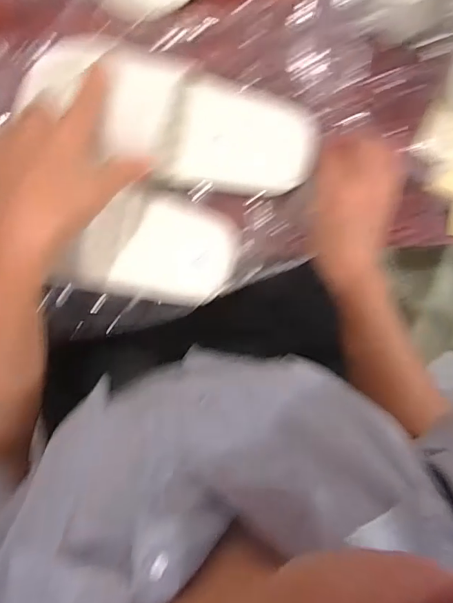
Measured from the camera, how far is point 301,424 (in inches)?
11.27

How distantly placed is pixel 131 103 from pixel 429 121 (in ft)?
1.055

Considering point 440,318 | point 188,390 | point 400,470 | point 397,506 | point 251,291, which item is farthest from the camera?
point 440,318

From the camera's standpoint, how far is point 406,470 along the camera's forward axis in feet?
0.827

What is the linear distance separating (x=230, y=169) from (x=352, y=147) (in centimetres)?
11.8

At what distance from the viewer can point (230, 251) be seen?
436mm

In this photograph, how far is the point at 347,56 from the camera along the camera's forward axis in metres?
0.436

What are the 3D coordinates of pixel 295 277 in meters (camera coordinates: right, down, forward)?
(0.089, -0.031, 0.560)

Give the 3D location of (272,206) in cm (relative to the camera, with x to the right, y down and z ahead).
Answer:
(4.5, -9.5, 43.5)

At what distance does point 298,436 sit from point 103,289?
233 millimetres

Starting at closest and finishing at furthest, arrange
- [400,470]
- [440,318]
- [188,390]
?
[400,470], [188,390], [440,318]

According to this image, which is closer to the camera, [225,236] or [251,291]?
[225,236]

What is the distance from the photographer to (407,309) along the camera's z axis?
1.010 metres

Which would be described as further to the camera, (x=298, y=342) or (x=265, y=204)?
(x=298, y=342)

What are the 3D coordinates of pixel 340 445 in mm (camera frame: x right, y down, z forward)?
(71, 90, 270)

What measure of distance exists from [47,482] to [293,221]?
0.310 meters

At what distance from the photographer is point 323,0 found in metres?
0.403

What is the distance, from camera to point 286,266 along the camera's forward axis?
17.19 inches

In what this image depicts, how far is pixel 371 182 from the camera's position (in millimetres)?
424

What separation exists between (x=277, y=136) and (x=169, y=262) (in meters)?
0.161

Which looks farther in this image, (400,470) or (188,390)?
(188,390)

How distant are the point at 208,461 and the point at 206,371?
127 mm

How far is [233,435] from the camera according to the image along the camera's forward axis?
282mm
